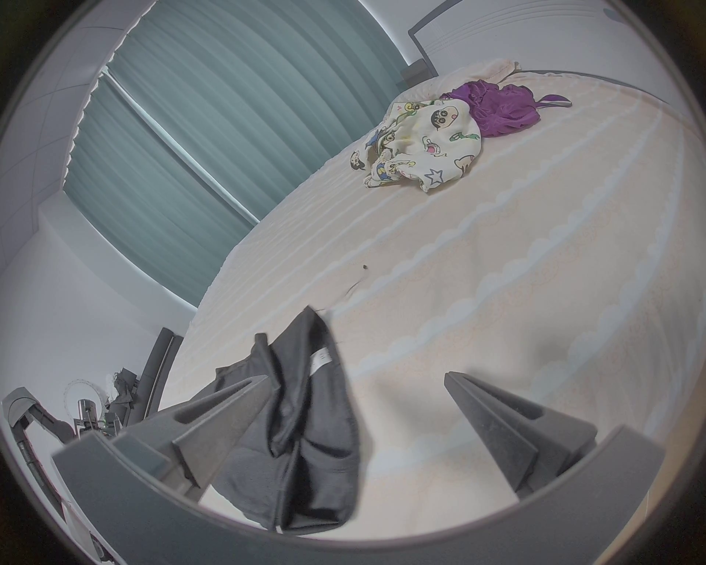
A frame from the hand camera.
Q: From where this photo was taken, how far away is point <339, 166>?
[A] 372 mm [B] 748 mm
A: [B]
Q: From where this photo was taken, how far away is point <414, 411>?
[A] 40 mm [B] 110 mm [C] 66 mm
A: [B]
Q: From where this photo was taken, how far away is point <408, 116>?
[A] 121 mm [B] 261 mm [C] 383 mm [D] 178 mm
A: [B]
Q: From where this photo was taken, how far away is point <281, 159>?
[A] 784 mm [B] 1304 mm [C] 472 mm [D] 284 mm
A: [B]
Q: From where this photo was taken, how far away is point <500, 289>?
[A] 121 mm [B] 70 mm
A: [A]
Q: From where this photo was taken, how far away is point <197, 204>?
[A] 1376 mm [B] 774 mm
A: [A]
